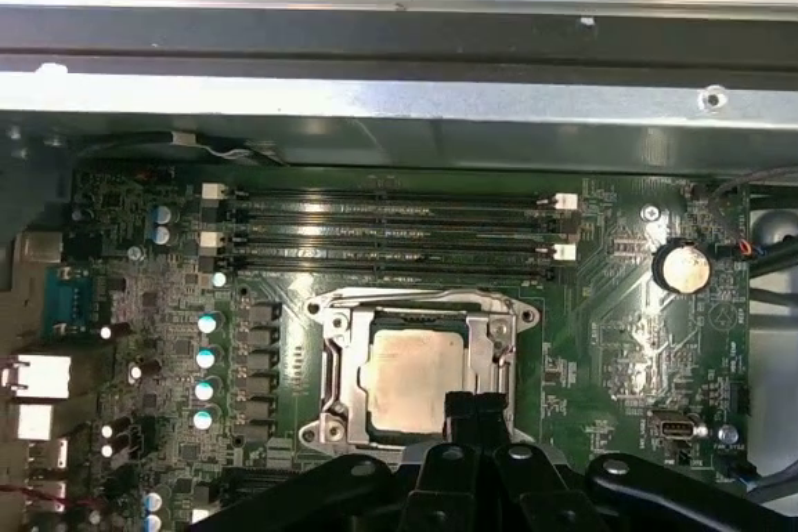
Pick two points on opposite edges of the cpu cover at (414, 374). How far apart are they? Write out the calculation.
Actual size ≈ 8.2 cm
Edges: (323, 370), (514, 380)
Size in the image = √((514 − 323)² + (380 − 370)²) = 191 px
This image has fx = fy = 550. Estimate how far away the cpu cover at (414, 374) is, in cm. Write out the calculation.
Distance from the camera = focal length × actual size / size in the image = 550 × 8.2 / 191 = 23.6 cm
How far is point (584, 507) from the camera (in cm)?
8.9
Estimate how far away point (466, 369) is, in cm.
23.2
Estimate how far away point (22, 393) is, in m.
0.215
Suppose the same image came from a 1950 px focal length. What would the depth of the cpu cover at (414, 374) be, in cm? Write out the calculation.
Distance from the camera = focal length × actual size / size in the image = 1950 × 8.2 / 191 = 83.7 cm
